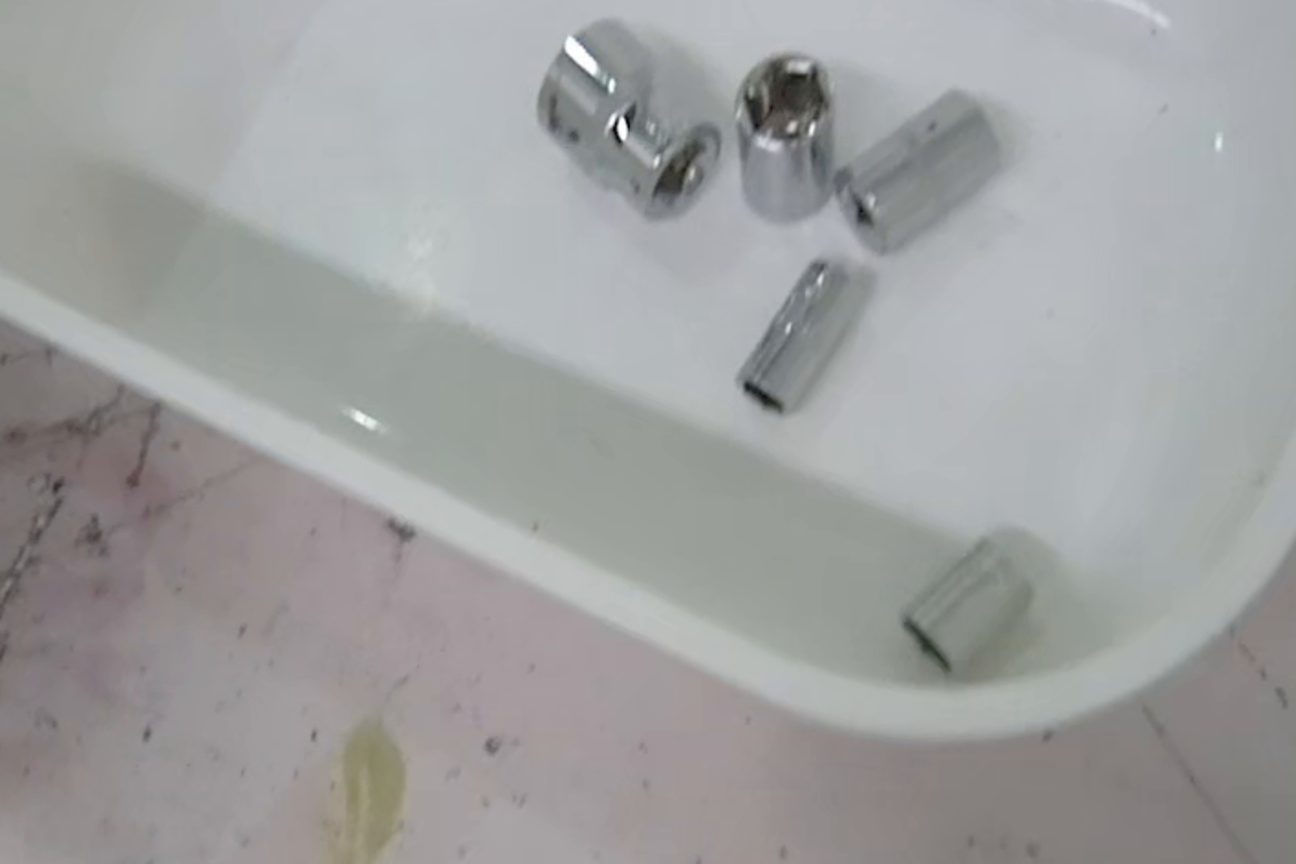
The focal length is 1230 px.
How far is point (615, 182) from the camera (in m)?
0.24
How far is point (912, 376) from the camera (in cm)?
22.8
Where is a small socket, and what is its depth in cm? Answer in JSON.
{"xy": [804, 337], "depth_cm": 23.1}
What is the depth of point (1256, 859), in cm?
20.1
